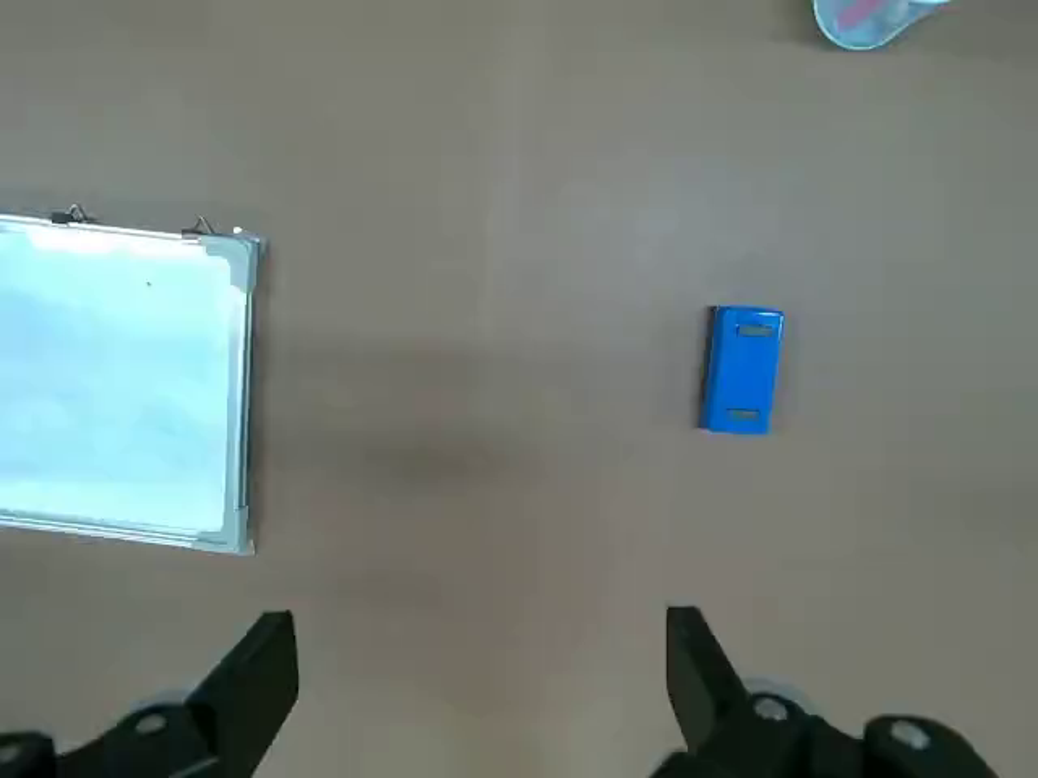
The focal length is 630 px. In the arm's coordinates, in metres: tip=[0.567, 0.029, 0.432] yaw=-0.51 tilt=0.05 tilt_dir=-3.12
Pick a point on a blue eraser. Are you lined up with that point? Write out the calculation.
Blue eraser: at (748, 333)
Going straight down, the gripper lands at: (534, 385)
Gap right in the picture ~ 0.181 m
Gap up in the picture ~ 0.049 m
Picture right, in the arm's axes = (cos(yaw), sin(yaw)) = (cos(-0.51), sin(-0.51)) = (0.873, -0.488)
Picture up, in the arm's axes = (-sin(yaw), cos(yaw)) = (0.488, 0.873)
Move = gap right * picture right + gap up * picture up = 0.181 * (0.873, -0.488) + 0.049 * (0.488, 0.873) = (0.182, -0.046) m
Target = tip + move = (0.567, 0.029) + (0.182, -0.046) = (0.749, -0.017) m
Distance to move = sqrt(0.182**2 + (-0.046)**2) = 0.188 m
Lined up (within 0.02 m)? 0.188 >= 0.02, so no
